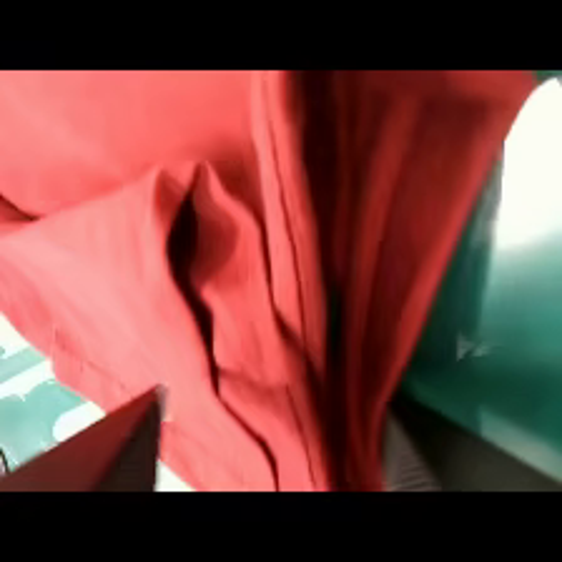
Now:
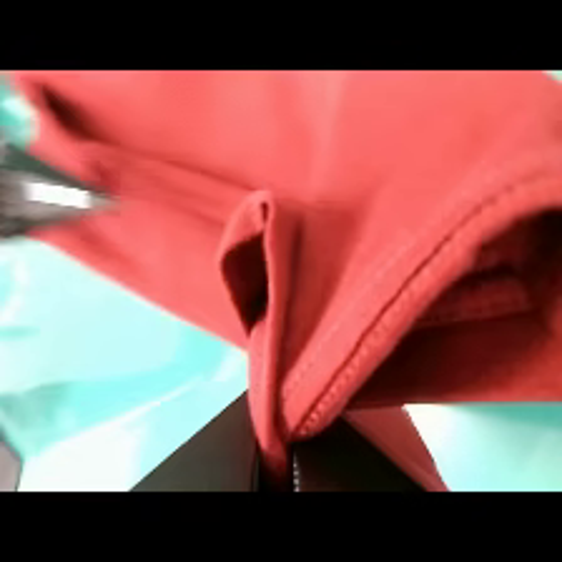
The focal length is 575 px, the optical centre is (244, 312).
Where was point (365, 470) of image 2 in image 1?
on the gripper
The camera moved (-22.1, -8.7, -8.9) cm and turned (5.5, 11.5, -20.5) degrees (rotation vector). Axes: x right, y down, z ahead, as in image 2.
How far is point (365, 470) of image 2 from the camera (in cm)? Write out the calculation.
In image 1: it moves with the camera, so can't triangulate
Depth ≈ 11.0 cm
